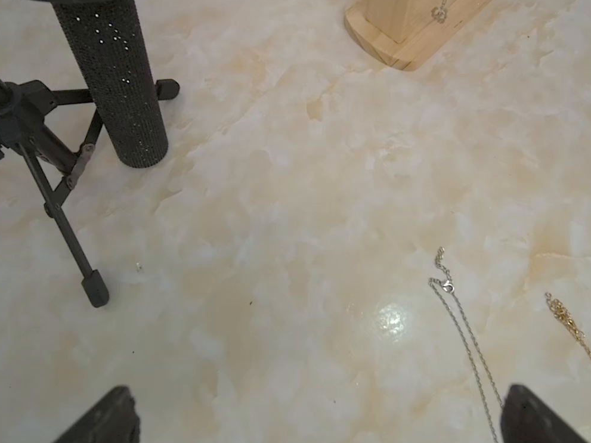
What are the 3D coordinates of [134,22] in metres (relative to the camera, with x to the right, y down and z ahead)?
(-0.087, -0.102, 0.217)

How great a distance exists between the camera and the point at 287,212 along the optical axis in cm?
30.2

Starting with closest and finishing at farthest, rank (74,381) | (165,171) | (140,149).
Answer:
(74,381) < (140,149) < (165,171)

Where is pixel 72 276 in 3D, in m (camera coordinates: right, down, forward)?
(-0.153, 0.034, 0.293)

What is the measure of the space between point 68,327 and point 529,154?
1.167ft

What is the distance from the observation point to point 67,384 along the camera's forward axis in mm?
270

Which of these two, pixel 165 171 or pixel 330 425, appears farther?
pixel 165 171

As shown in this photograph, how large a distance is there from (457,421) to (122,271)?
23.7 cm

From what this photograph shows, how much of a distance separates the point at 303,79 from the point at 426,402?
0.816ft

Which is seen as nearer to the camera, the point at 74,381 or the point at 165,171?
the point at 74,381

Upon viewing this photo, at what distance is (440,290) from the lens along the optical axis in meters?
0.28

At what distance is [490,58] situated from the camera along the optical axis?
341 millimetres

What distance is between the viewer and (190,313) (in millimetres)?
280

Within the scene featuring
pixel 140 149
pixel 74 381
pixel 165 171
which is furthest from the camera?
pixel 165 171

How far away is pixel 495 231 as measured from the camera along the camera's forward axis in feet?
0.94

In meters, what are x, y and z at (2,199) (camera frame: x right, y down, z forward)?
(-0.220, -0.017, 0.317)

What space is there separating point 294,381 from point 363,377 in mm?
43

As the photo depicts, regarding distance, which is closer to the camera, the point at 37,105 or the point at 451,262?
the point at 37,105

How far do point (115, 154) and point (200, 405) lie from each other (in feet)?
0.62

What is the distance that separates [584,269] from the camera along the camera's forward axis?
0.27m

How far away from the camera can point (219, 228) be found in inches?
11.81

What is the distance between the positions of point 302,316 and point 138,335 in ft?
0.35

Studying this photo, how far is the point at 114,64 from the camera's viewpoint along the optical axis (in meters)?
0.23
